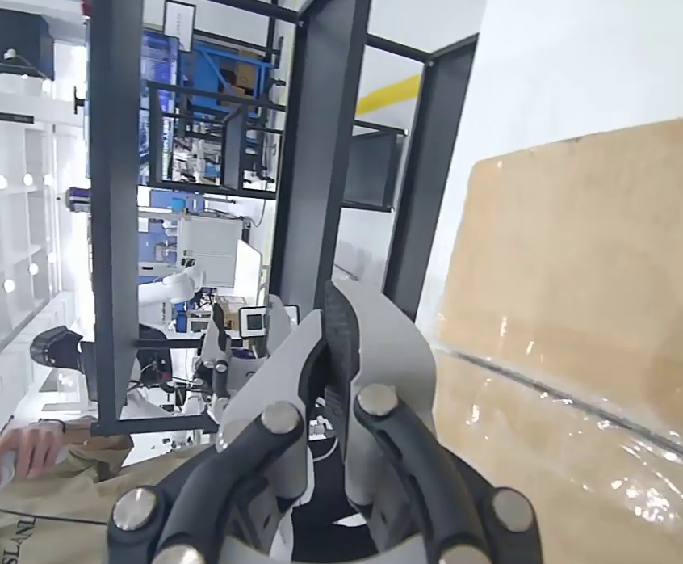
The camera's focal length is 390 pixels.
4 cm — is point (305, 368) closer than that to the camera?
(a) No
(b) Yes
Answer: (a) No
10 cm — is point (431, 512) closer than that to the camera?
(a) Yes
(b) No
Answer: (a) Yes
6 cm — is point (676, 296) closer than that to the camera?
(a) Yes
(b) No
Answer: (b) No
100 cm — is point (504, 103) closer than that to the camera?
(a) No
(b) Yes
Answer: (b) Yes
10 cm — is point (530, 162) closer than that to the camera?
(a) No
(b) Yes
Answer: (a) No
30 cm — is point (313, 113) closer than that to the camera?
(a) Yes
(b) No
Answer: (b) No
